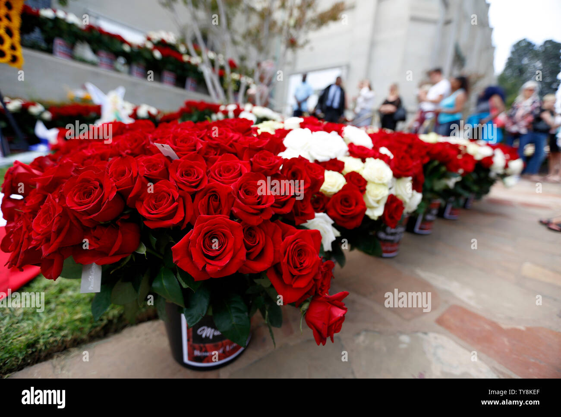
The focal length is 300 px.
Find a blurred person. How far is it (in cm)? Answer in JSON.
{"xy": [522, 112], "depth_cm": 466.7}
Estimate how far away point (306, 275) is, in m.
0.64
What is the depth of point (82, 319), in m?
1.14
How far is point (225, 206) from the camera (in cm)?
67.0
